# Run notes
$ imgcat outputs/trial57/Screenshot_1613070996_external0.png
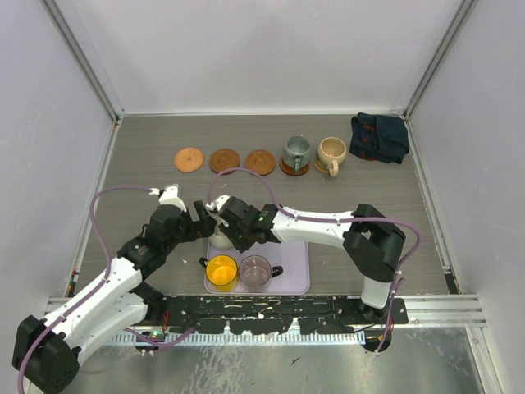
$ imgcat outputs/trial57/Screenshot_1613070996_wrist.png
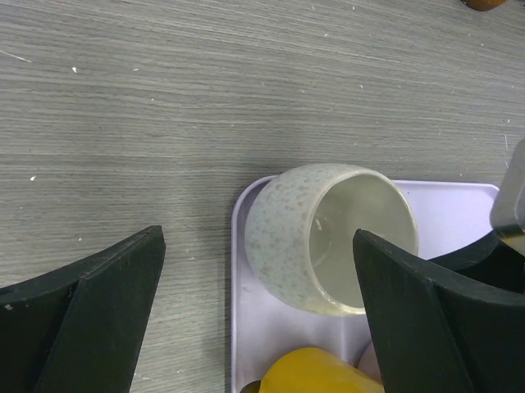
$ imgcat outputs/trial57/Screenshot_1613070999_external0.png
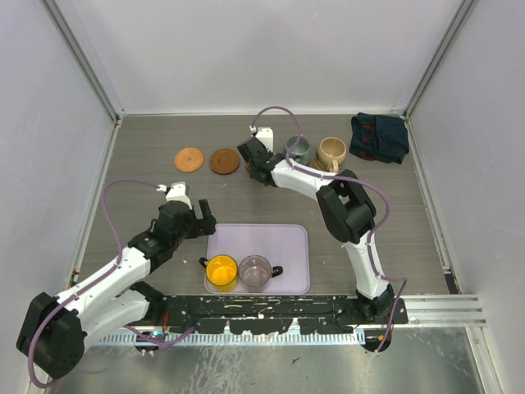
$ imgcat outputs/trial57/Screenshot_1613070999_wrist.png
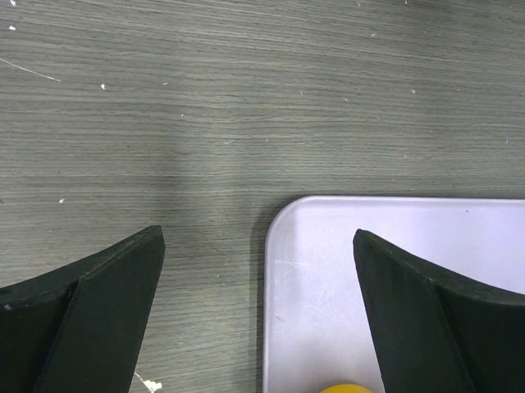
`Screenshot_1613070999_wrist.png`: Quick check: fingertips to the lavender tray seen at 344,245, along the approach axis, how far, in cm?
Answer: Approx. 3.9 cm.
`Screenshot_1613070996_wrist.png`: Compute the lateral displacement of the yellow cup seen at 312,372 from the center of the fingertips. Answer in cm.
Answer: Right: 3.5 cm.
